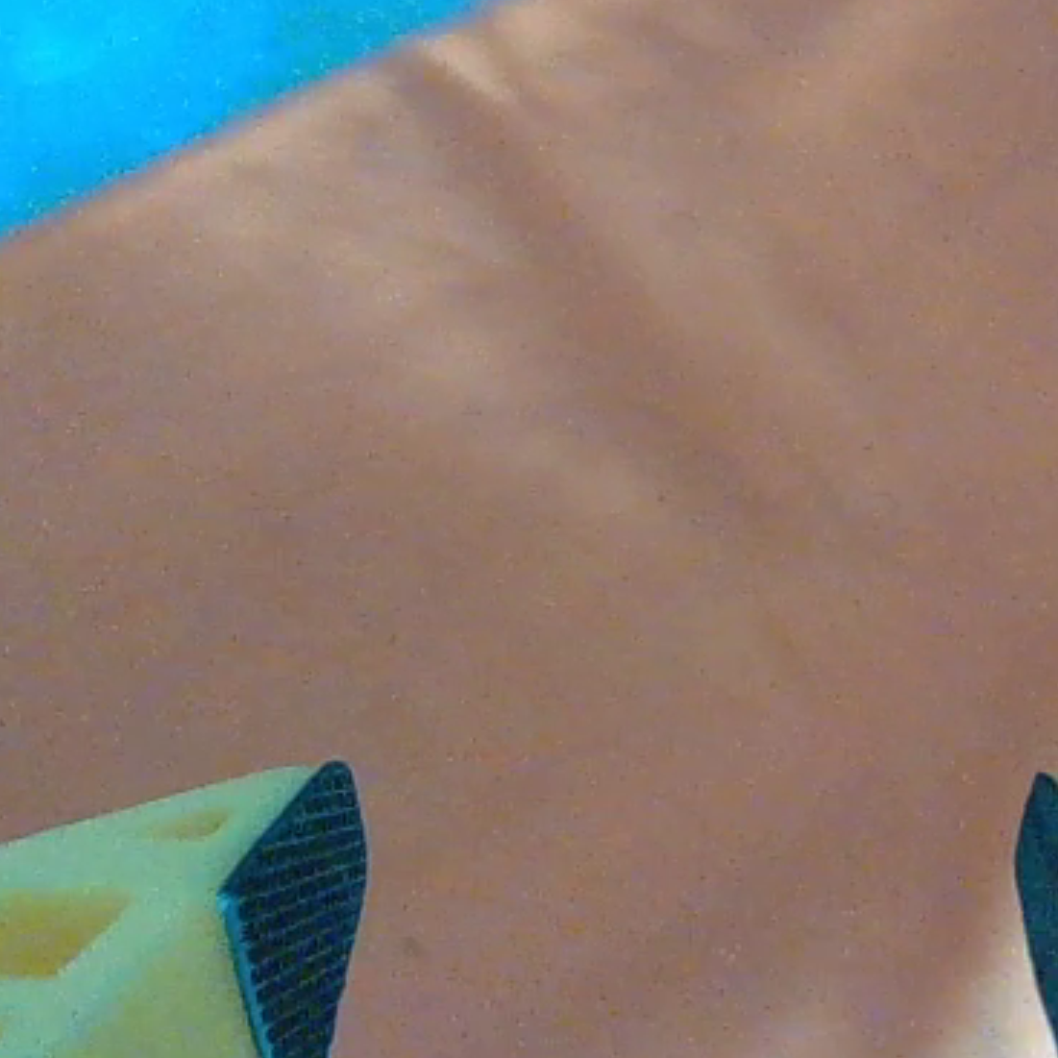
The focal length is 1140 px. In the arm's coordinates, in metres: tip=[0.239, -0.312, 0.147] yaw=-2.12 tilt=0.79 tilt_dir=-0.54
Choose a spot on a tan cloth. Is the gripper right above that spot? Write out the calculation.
Tan cloth: pixel (961, 318)
Spot straight below the gripper: (700, 743)
Error right in the image: about 0.054 m
Error up in the image: about 0.087 m
Image right, in the arm's axes = (cos(yaw), sin(yaw)) = (cos(-2.12), sin(-2.12)) = (-0.522, -0.853)
Image up, in the arm's axes = (-sin(yaw), cos(yaw)) = (0.853, -0.522)
Move = error right * image right + error up * image up = 0.054 * (-0.522, -0.853) + 0.087 * (0.853, -0.522) = (0.046, -0.091) m
New position = tip + move = (0.239, -0.312) + (0.046, -0.091) = (0.285, -0.403) m
Distance to move = sqrt(0.046^2 + (-0.091)^2) = 0.102 m
Lined up (within 0.02 m)? 0.102 >= 0.02, so no
